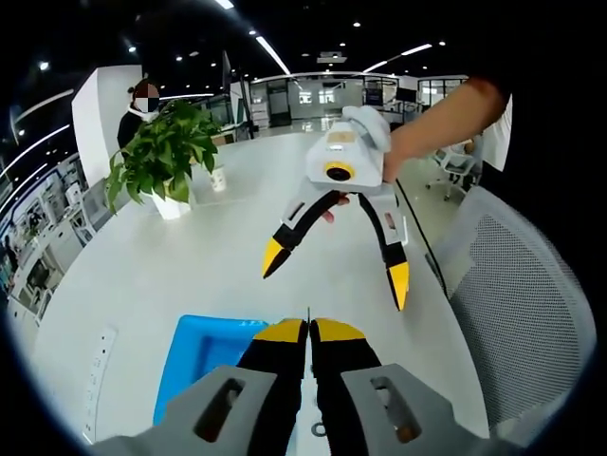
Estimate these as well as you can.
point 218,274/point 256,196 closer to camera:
point 218,274
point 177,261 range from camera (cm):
36.1
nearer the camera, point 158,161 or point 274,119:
point 158,161
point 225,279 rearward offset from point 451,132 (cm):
12.4
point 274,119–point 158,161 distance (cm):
591.0
